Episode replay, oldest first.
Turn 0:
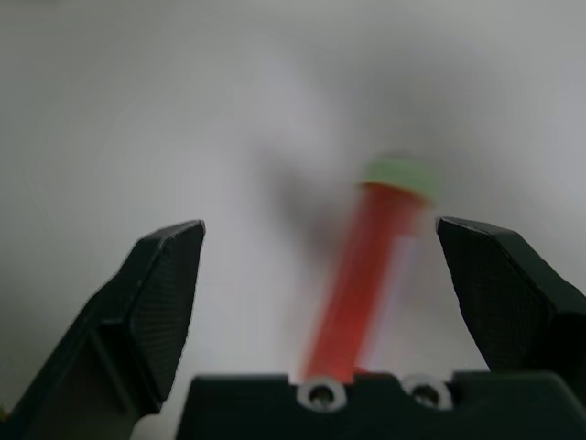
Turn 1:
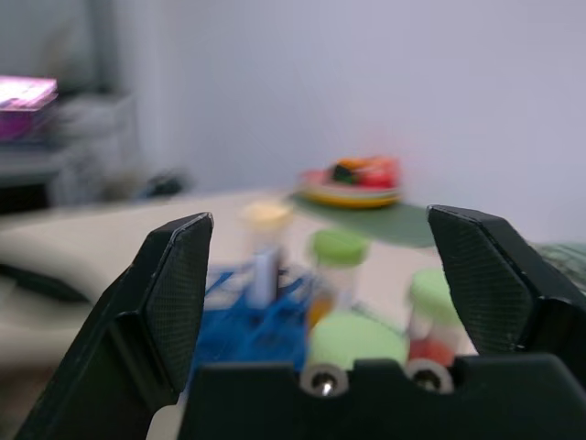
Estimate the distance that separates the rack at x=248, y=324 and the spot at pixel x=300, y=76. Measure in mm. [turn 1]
Between the rack at x=248, y=324 and the spot at pixel x=300, y=76, the distance is 680 mm.

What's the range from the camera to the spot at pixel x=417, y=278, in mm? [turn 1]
Looking through the camera, the spot at pixel x=417, y=278 is about 168 mm away.

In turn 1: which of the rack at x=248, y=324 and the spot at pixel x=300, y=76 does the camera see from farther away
Of the pair the rack at x=248, y=324 and the spot at pixel x=300, y=76, the one farther out is the spot at pixel x=300, y=76.

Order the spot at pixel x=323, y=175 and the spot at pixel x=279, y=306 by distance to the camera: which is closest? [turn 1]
Between the spot at pixel x=323, y=175 and the spot at pixel x=279, y=306, the one that comes first in depth is the spot at pixel x=279, y=306.

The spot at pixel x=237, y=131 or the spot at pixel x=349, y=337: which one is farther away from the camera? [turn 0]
Of the spot at pixel x=237, y=131 and the spot at pixel x=349, y=337, the more distant from the viewpoint is the spot at pixel x=237, y=131.

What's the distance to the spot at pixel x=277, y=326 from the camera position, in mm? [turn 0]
In camera coordinates, the spot at pixel x=277, y=326 has a depth of 157 mm.

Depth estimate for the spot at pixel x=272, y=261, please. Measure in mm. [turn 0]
Along the camera's viewing axis, the spot at pixel x=272, y=261 is 163 mm out.

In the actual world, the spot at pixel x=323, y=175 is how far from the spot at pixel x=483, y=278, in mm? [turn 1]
The estimated distance from the spot at pixel x=483, y=278 to the spot at pixel x=323, y=175 is 679 mm.

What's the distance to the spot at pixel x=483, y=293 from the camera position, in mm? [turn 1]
From the lens, the spot at pixel x=483, y=293 is about 76 mm away.

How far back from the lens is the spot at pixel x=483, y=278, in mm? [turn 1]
The distance between the camera and the spot at pixel x=483, y=278 comes out to 76 mm.

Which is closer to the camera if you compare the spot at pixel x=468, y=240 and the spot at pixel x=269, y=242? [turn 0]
Looking at the spot at pixel x=468, y=240 and the spot at pixel x=269, y=242, what sits nearer the lens is the spot at pixel x=468, y=240.

